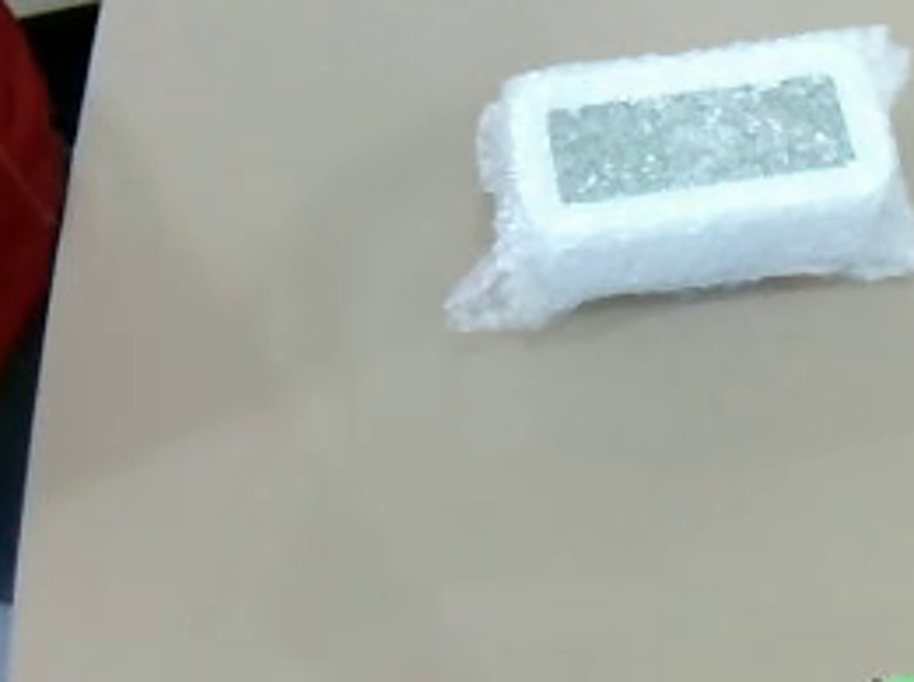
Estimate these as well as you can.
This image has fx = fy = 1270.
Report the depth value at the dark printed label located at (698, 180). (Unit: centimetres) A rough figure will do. Looks like 45 cm.
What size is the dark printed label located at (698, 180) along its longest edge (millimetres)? 108 mm.
